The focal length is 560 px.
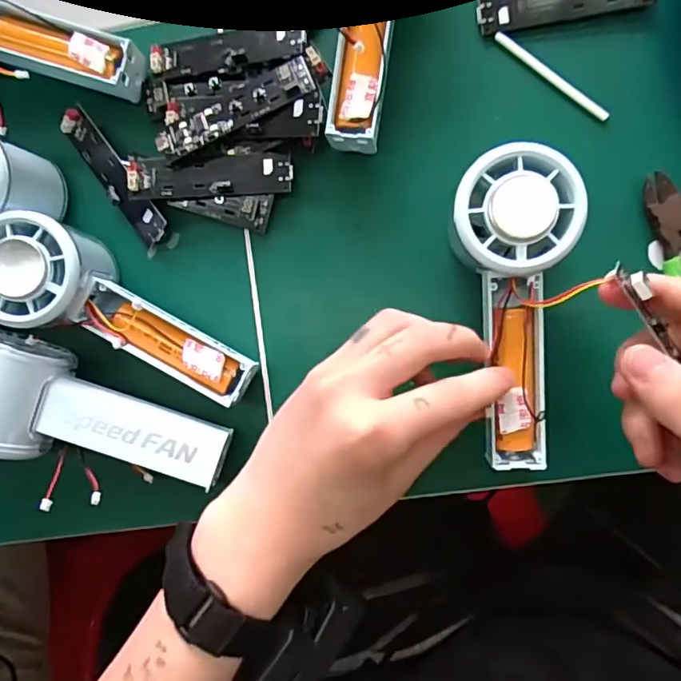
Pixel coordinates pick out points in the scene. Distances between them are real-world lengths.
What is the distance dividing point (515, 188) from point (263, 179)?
140 millimetres

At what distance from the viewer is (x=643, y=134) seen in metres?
0.306

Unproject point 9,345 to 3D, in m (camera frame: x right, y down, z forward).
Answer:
(-0.172, 0.003, 0.293)

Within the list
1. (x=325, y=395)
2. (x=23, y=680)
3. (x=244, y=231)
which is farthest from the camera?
(x=23, y=680)

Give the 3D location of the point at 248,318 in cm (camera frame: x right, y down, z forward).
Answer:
(-5.3, -1.3, 32.6)

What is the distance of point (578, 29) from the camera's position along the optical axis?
31.1 cm

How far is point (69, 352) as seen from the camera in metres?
0.320

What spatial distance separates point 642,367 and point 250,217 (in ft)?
0.697

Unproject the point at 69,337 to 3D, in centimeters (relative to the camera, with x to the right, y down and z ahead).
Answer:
(-16.0, -0.2, 33.2)

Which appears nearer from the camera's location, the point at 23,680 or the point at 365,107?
the point at 365,107

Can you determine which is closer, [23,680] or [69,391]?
[69,391]

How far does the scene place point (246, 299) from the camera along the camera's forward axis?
1.070ft

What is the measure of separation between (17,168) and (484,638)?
1.266ft

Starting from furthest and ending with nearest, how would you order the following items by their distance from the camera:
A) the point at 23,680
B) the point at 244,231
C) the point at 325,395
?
the point at 23,680
the point at 244,231
the point at 325,395

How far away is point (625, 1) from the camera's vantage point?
305 millimetres

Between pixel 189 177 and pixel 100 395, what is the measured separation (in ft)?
0.428

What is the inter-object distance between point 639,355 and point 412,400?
0.089 metres

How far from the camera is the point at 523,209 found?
253 millimetres

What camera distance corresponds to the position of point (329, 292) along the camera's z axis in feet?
1.052

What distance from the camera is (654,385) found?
21.0 centimetres

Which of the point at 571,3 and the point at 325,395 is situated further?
the point at 571,3

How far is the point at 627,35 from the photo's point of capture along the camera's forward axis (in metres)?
0.309

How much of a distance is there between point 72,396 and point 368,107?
0.218 meters
